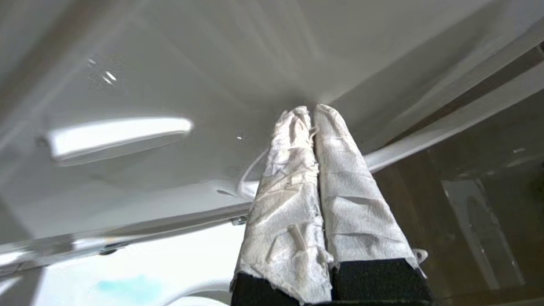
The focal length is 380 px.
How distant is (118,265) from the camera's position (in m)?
0.302

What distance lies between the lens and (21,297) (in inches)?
9.71

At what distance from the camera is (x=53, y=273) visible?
265 millimetres

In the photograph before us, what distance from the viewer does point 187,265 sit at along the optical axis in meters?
0.357

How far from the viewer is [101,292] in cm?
28.6

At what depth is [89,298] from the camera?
0.912 ft
